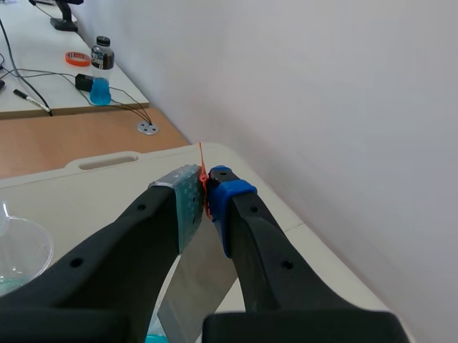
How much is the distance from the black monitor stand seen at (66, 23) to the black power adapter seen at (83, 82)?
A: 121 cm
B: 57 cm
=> B
